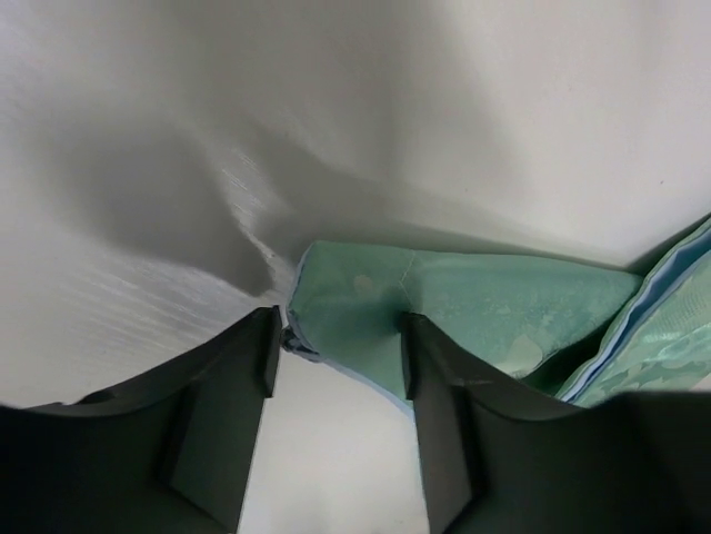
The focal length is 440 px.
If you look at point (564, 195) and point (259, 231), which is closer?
point (259, 231)

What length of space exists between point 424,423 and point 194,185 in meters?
0.087

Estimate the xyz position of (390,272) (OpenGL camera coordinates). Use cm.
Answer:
(1.2, 0.0, -14.9)

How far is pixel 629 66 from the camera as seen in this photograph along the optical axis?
13.6 cm

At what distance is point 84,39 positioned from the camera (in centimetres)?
8.3

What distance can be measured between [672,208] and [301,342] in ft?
0.631

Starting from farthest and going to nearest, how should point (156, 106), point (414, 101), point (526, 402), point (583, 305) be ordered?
point (583, 305) > point (414, 101) > point (156, 106) > point (526, 402)

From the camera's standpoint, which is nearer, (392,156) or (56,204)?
(56,204)

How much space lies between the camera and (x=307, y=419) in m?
0.232

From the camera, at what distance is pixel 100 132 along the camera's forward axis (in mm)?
95

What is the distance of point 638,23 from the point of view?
0.126m

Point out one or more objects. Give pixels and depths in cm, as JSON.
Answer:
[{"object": "teal cloth", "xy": [479, 300], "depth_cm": 18.2}, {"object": "white table", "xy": [467, 99], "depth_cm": 12.3}]

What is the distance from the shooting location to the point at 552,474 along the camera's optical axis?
0.160 feet

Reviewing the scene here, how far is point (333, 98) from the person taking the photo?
10.9 centimetres

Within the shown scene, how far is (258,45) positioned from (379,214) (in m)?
0.064

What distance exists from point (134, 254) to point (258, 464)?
0.569 ft

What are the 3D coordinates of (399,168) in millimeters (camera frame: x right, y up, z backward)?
(13, 31, -133)

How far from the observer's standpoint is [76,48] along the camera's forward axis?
8.3 centimetres
